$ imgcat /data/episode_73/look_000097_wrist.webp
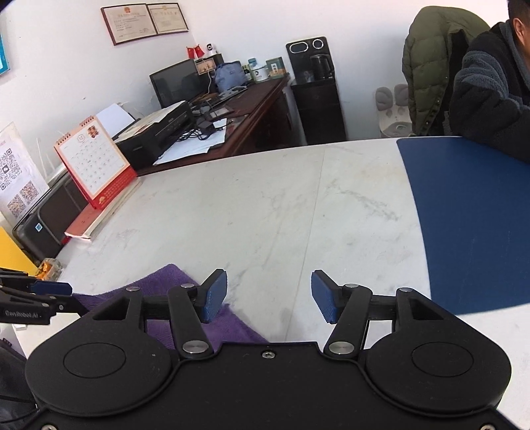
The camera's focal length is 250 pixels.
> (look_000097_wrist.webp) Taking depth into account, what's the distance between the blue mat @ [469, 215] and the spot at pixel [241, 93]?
around 1418 mm
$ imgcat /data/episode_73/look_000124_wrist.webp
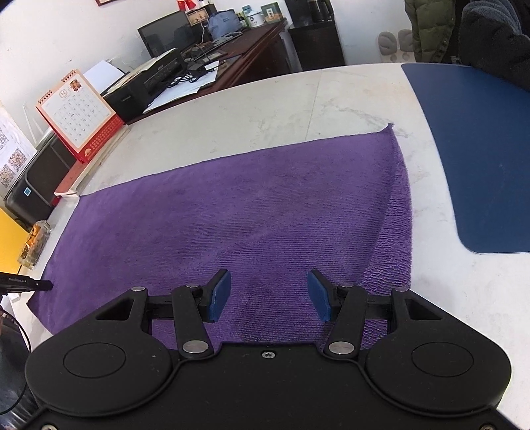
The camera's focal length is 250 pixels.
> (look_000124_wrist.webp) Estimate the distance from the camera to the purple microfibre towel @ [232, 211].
around 255 mm
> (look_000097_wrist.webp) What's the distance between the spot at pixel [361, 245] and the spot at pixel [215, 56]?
around 1943 mm
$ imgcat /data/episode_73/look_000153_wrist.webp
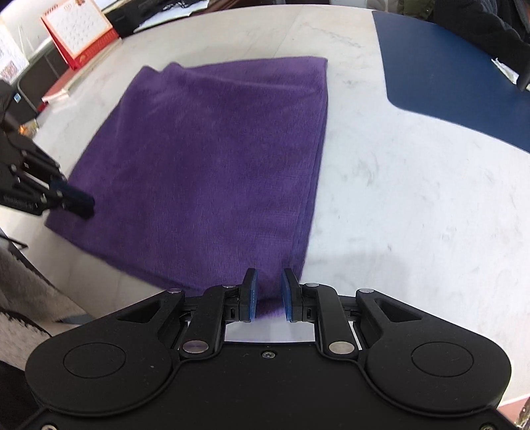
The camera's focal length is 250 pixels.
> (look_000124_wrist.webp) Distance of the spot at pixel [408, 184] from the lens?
around 192 mm
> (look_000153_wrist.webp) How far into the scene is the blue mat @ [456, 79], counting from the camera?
around 241 mm
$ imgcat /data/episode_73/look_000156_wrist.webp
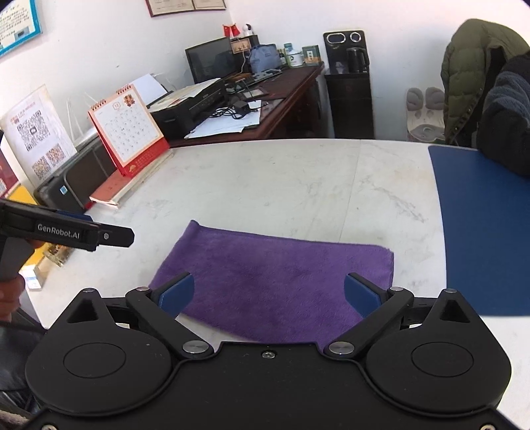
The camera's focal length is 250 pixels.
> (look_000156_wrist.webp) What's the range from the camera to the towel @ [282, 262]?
around 337 mm
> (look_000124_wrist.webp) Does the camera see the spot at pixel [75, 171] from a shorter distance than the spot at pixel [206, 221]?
no
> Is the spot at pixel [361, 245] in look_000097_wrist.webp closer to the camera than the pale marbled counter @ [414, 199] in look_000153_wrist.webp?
no
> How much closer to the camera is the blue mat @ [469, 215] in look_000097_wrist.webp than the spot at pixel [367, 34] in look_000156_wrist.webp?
1056 mm
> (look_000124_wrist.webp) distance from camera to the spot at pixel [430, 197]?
around 184 mm
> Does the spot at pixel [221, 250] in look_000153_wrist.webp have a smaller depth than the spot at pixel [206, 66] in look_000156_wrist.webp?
yes
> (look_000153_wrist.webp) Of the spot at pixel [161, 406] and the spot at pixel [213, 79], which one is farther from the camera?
the spot at pixel [213, 79]
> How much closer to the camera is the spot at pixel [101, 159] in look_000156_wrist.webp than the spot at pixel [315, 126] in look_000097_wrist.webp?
979 mm
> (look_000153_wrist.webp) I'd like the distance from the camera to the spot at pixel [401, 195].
around 189 mm
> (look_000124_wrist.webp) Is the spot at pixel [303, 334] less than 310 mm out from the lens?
yes
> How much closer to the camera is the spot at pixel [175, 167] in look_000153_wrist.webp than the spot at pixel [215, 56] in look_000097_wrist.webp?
1394 mm
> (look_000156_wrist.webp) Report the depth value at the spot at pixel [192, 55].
around 1179 mm
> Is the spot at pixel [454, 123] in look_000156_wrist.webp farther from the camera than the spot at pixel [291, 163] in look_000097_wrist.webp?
yes
